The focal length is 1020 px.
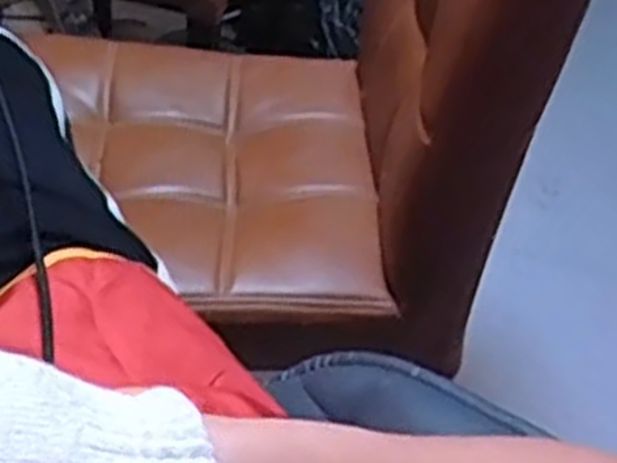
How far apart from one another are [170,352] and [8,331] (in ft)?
0.299

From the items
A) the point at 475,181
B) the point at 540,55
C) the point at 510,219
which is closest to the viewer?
the point at 540,55

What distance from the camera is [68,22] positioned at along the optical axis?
1842 millimetres

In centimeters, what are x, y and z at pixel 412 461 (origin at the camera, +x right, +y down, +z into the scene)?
(3.6, 7.9, 35.6)

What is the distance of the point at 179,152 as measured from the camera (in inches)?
37.99

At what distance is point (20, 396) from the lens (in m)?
0.285

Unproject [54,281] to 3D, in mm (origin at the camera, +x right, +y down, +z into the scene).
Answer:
(-150, 30, 599)

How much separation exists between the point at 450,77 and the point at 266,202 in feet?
0.934

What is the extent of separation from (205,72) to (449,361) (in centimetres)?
41.3

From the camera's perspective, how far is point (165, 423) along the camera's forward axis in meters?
0.305

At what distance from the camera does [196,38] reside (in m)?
1.300

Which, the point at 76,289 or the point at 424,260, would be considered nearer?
the point at 76,289

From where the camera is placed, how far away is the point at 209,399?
1.757 feet

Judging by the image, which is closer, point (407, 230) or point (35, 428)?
point (35, 428)

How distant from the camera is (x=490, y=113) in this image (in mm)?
725

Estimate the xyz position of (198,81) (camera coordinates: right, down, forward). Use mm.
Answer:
(-115, -155, 1049)

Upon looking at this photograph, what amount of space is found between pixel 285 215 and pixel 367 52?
0.214m

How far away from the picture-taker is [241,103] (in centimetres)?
104.4

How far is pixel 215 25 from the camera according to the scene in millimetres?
1259

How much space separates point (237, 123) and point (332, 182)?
0.443 ft

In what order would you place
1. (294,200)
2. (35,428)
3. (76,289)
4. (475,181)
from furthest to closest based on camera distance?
(294,200) > (475,181) > (76,289) > (35,428)

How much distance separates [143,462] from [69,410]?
26mm
